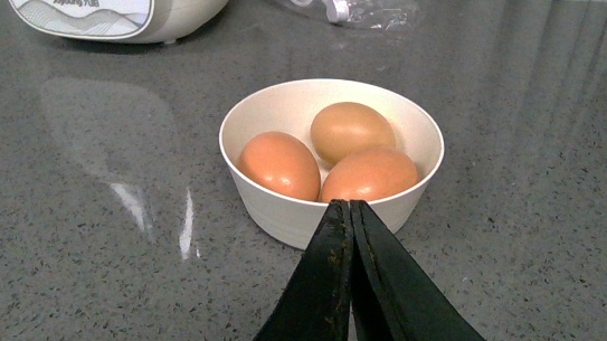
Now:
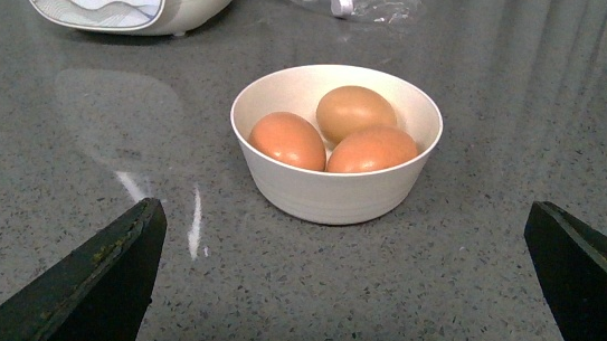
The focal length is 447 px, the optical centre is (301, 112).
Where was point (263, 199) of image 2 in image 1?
[254, 225]
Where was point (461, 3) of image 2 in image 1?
[459, 9]
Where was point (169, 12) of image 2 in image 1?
[158, 20]
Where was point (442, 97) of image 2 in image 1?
[441, 110]
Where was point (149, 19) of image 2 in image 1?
[137, 27]
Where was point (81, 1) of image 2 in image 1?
[66, 9]
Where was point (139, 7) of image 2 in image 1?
[126, 15]
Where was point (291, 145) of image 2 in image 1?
[282, 170]
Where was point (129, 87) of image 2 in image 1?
[115, 100]
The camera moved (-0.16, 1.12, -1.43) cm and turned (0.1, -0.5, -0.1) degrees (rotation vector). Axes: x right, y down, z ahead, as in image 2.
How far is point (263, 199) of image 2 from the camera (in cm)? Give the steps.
In image 1: (254, 225)
Lens distortion: small
Without the rotation = (254, 225) rotated by (-0.1, 0.5, 0.1) degrees = (258, 226)
Parallax in y = 226 - 199 = 27 px
Pixels from centre = 226 - 112 = 114 px
Depth = (focal length · move down - pixels from centre · move ahead) / parallax = (447 · 1.12 - 114 · (-1.43)) / 27 = (500.64 - (-163.02)) / 27 = 663.66 / 27 = 24.6 cm
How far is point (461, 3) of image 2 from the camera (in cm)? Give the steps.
In image 1: (459, 9)
Lens distortion: small
Without the rotation = (459, 9) rotated by (-0.1, 0.5, 0.1) degrees = (464, 10)
Parallax in y = 10 - 3 = 7 px, too small to triangulate
Depth by eye ≈ 59.1 cm
